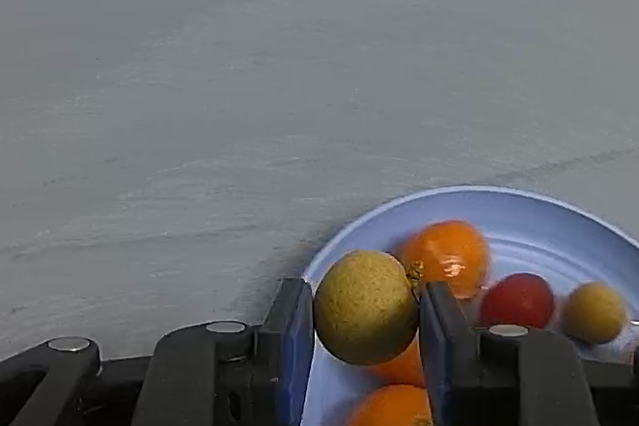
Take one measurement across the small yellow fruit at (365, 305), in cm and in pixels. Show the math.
Actual size ≈ 2.4 cm
Opposite edges: (365, 250), (365, 365)
Apparent size = 365 - 250 = 115 px
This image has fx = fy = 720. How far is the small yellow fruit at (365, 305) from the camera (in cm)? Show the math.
Depth = focal length * actual size / apparent size = 720 * 2.4 / 115 = 15.0 cm
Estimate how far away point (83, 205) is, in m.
0.285
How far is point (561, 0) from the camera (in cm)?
49.0
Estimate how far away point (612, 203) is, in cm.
37.0
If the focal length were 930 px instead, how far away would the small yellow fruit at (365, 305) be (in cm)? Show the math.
Depth = focal length * actual size / apparent size = 930 * 2.4 / 115 = 19.4 cm
